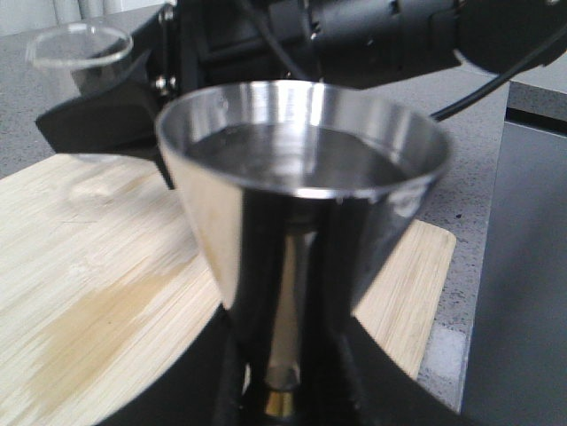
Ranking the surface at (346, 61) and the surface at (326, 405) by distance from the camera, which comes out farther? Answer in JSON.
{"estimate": "surface at (346, 61)"}
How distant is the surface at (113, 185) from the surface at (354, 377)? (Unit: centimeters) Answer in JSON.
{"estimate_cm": 25.9}
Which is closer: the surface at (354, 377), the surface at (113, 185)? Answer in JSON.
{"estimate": "surface at (354, 377)"}
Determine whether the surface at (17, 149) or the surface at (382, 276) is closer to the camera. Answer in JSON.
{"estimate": "surface at (382, 276)"}
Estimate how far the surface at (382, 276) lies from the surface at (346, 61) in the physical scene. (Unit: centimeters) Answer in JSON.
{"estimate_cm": 11.9}
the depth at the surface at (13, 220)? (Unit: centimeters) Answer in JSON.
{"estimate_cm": 25.5}
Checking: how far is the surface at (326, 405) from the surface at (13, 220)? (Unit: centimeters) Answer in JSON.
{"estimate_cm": 24.0}
